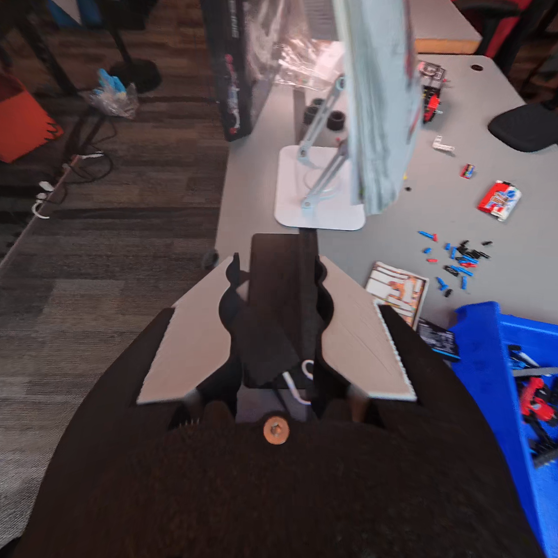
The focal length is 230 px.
> How far off is pixel (3, 468) from whoever took this picture in millimeters? Number only.
808
> How far off is pixel (463, 320) from whoever took this picture in millimeters? Number only.
318
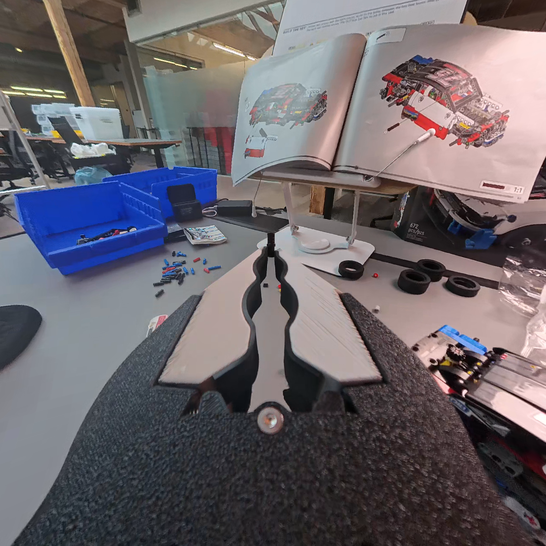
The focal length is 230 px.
> How far off is the small black pin at pixel (270, 240) from whoever took this picture in millimeters? Number only.
146
> How far off is pixel (295, 203) from whoever took this picture in millimeters? Number only.
3242
